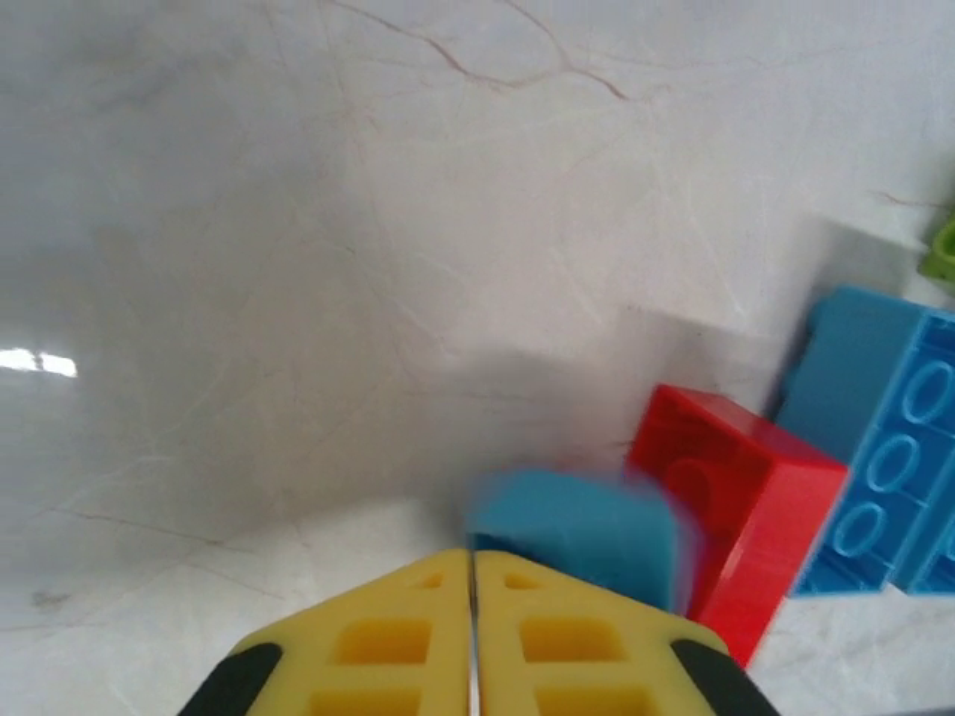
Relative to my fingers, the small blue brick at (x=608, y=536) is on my right.
